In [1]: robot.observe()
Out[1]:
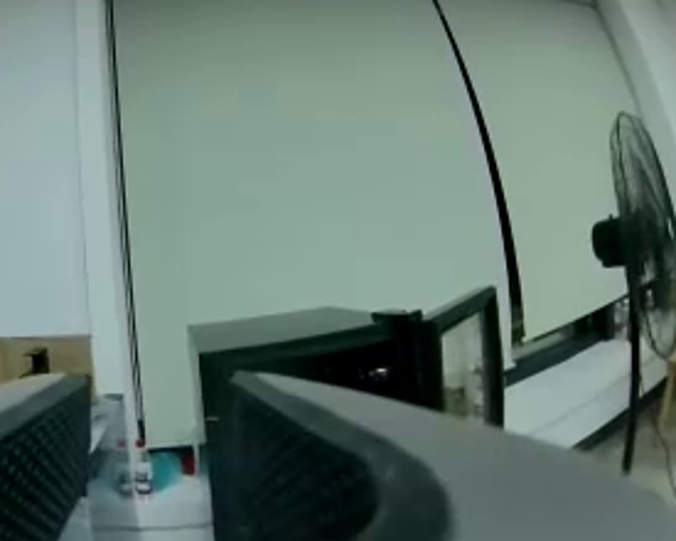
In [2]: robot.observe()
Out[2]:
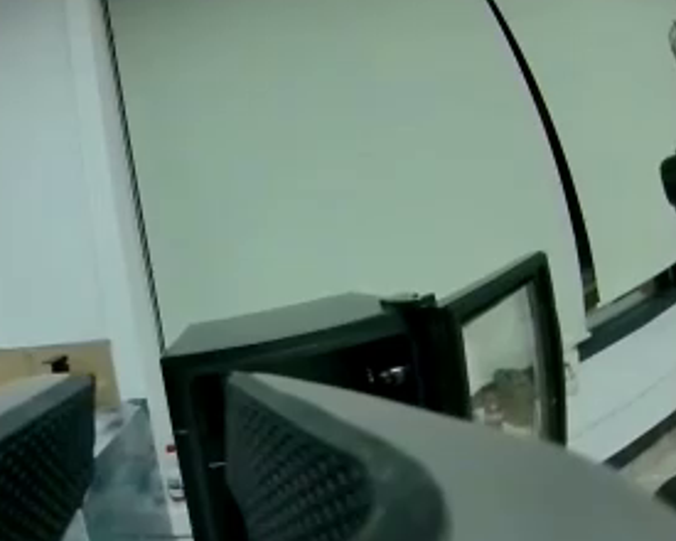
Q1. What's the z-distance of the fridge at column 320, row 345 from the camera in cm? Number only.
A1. 53.1

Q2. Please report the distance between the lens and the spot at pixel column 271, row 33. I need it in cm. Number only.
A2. 131.4

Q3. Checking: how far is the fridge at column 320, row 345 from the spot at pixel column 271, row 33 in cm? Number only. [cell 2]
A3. 131.6

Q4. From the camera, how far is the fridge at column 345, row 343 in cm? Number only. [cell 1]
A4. 66.6

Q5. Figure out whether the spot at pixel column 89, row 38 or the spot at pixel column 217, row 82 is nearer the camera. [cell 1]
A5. spot at pixel column 89, row 38

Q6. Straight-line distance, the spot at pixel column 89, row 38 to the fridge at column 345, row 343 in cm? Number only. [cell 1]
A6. 136.2

